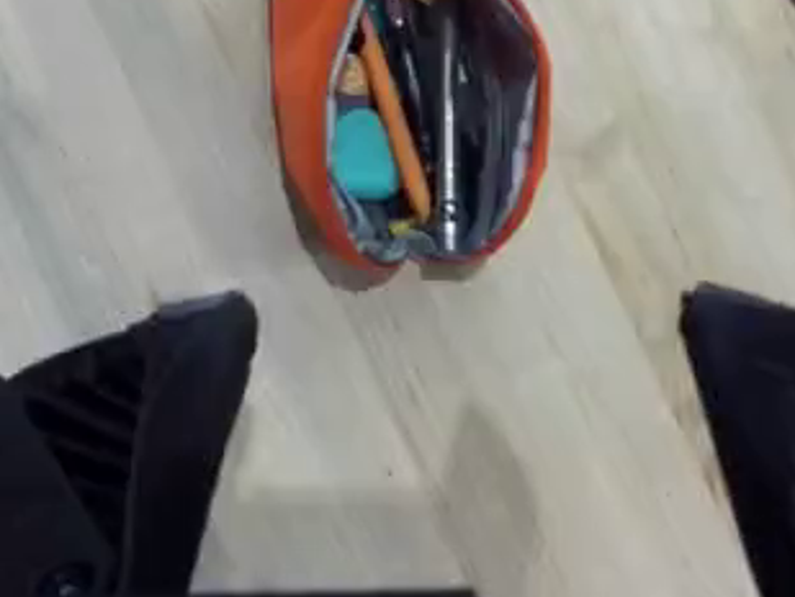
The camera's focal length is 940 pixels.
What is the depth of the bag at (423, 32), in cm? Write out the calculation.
True size ≈ 11.9 cm
Endpoints: (271, 32), (536, 32)
Size in the image = 536 - 271 = 265 px
Distance = focal length × true size / size in the image = 940 × 11.9 / 265 = 42.2 cm
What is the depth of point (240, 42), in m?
0.459
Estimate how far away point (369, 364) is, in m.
0.454
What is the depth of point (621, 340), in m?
0.494
